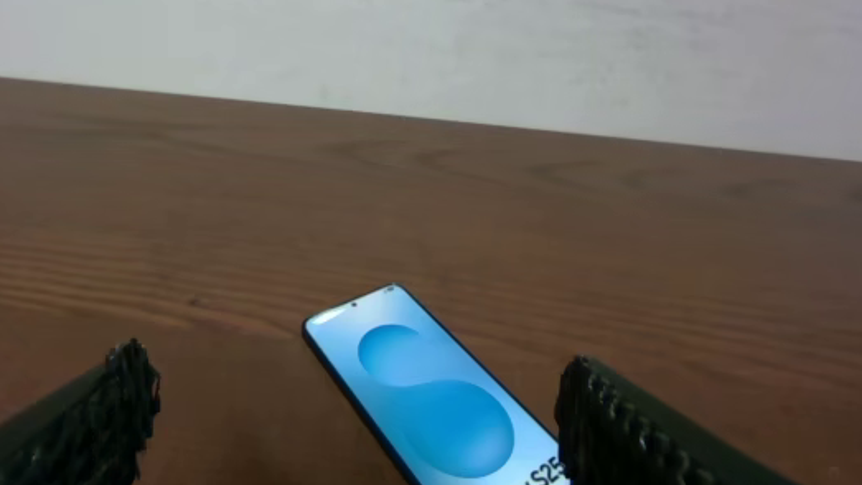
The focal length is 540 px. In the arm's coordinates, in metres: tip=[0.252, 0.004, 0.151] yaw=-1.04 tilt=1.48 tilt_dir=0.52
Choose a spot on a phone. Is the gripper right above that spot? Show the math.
Phone: pixel (463, 441)
Spot straight below the gripper: below the image
Error right in the image: about 0.067 m
Error up in the image: about 0.096 m
Image right, in the arm's axes = (cos(yaw), sin(yaw)) = (cos(-1.04), sin(-1.04)) = (0.506, -0.862)
Image up, in the arm's axes = (-sin(yaw), cos(yaw)) = (0.862, 0.506)
Move = error right * image right + error up * image up = 0.067 * (0.506, -0.862) + 0.096 * (0.862, 0.506) = (0.117, -0.009) m
New position = tip + move = (0.252, 0.004) + (0.117, -0.009) = (0.369, -0.005) m
Length of the move = sqrt(0.117^2 + (-0.009)^2) = 0.117 m
Lined up (within 0.02 m)? 0.117 >= 0.02, so no
